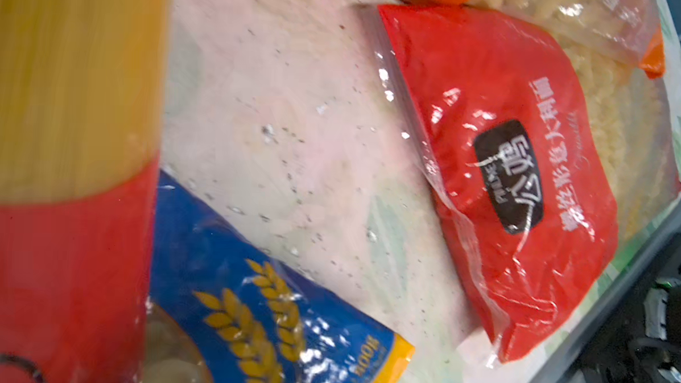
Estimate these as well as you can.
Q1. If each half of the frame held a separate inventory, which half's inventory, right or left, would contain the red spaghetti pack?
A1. right

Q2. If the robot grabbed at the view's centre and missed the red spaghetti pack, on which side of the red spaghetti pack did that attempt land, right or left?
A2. left

